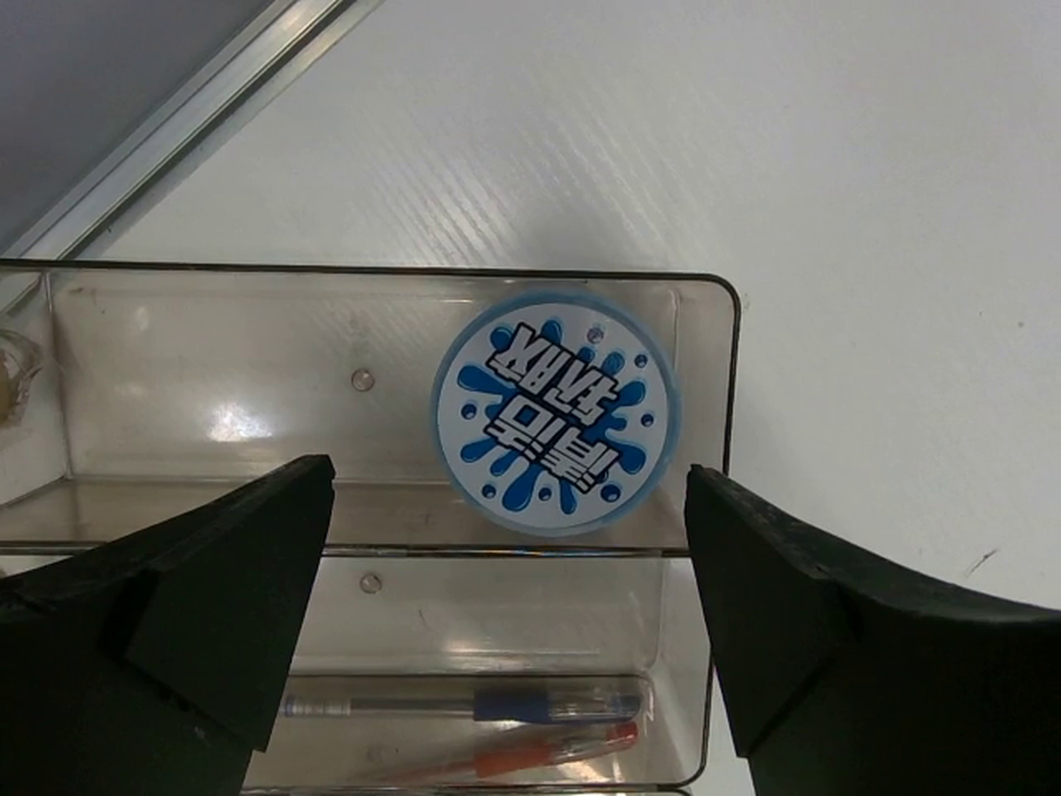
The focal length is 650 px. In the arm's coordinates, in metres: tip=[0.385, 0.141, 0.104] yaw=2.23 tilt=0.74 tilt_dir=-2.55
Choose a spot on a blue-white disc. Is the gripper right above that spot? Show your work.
Blue-white disc: pixel (554, 402)
Spot straight below the gripper: (502, 460)
Error right in the image ≈ 0.013 m
Error up in the image ≈ 0.015 m
Image right, in the arm's axes = (cos(yaw), sin(yaw)) = (cos(2.23), sin(2.23)) = (-0.612, 0.790)
Image up, in the arm's axes = (-sin(yaw), cos(yaw)) = (-0.790, -0.612)
Move = error right × image right + error up × image up = 0.013 × (-0.612, 0.790) + 0.015 × (-0.790, -0.612) = (-0.020, 0.001) m
New position = tip + move = (0.385, 0.141) + (-0.020, 0.001) = (0.365, 0.142) m
Length of the move = √((-0.020)² + 0.001²) = 0.02002 m
Lined up (within 0.02 m)? 0.02002 ≥ 0.02, so no
